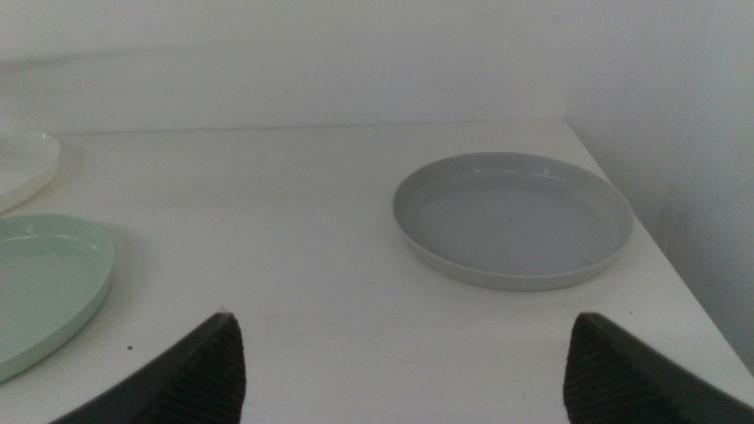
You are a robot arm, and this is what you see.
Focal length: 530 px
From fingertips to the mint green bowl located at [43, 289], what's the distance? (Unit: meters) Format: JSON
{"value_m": 0.355}

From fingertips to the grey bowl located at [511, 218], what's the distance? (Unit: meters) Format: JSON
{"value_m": 0.338}

